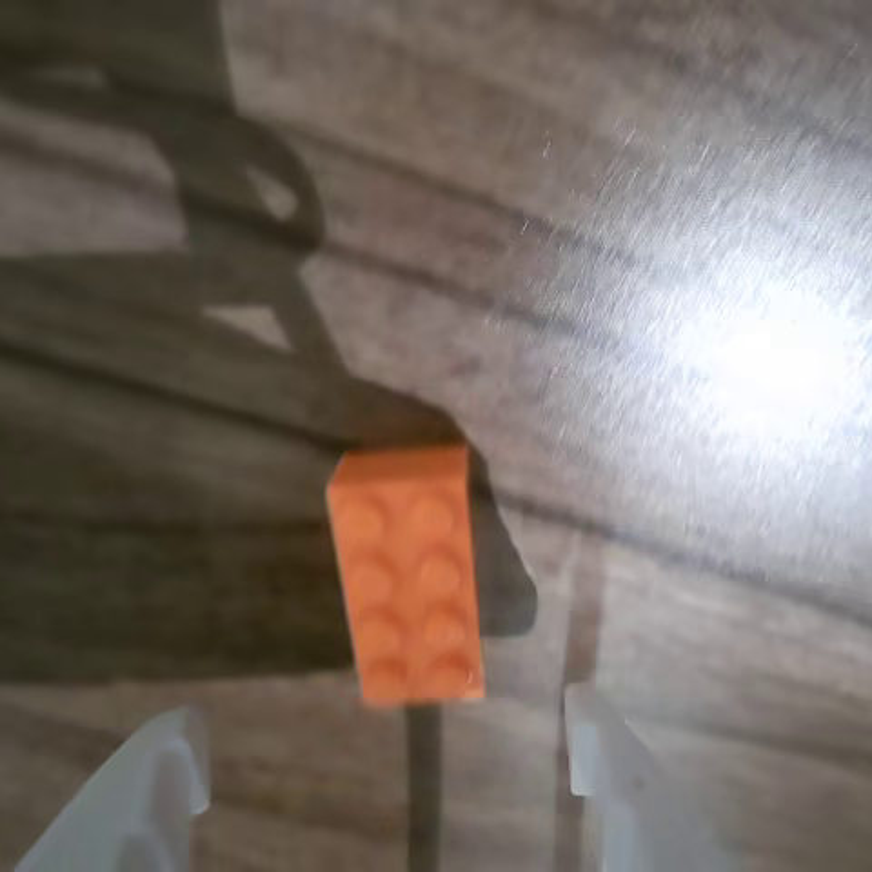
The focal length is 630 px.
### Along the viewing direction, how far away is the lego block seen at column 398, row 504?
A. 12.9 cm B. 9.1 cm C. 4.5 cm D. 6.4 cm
B. 9.1 cm

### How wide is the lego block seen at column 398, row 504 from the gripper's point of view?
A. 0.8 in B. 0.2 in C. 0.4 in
A. 0.8 in

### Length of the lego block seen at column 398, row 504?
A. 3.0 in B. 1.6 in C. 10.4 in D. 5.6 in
B. 1.6 in

